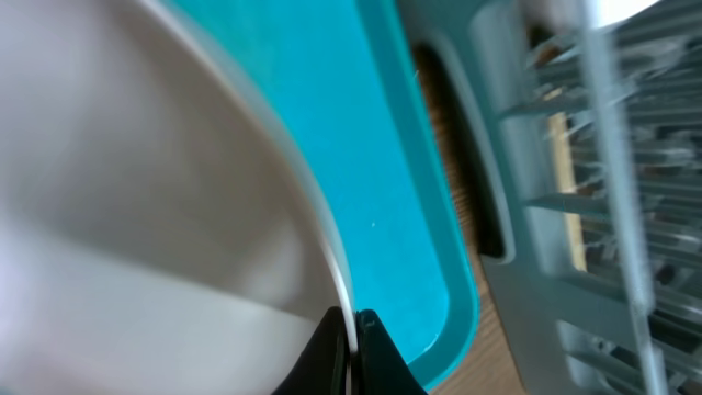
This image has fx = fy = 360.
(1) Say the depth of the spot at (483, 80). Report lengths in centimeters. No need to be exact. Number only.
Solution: 18
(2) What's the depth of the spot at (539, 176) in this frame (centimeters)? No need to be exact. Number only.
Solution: 19
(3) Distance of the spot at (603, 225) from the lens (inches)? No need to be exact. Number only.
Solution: 6
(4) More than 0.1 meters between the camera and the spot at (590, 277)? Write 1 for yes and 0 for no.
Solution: 1
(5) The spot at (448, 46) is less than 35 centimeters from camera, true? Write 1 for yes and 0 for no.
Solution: 1
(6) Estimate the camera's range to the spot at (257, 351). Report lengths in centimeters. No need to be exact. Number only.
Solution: 10
